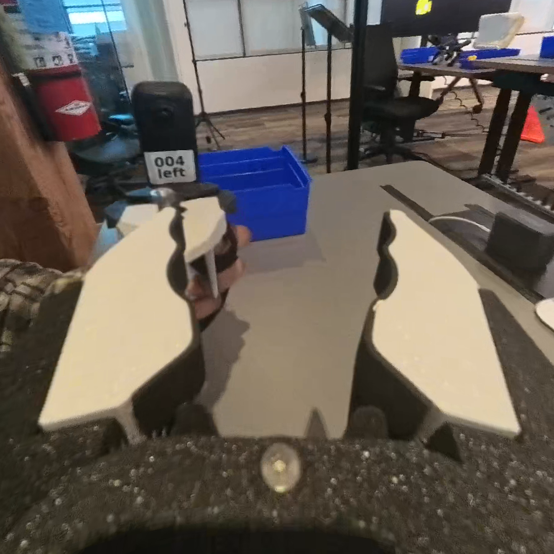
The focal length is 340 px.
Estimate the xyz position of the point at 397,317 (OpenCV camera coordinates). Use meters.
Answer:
(0.028, 0.009, 0.080)

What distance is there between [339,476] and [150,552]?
0.03 m

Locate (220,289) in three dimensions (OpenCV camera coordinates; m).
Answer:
(-0.044, 0.007, 0.268)

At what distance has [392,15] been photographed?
11.019ft

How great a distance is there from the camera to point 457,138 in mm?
3296

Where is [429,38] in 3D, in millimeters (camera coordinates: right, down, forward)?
(1815, -2857, 3620)

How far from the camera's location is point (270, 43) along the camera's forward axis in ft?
14.48

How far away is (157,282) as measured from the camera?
0.09m

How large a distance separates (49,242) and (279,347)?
0.64m

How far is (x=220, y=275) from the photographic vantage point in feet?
0.84

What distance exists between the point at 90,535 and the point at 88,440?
0.051ft

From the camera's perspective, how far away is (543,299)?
421mm

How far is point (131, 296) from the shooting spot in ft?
0.28

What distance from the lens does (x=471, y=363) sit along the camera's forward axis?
71mm

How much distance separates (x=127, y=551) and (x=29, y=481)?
0.02 metres

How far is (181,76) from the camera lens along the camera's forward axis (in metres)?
4.14
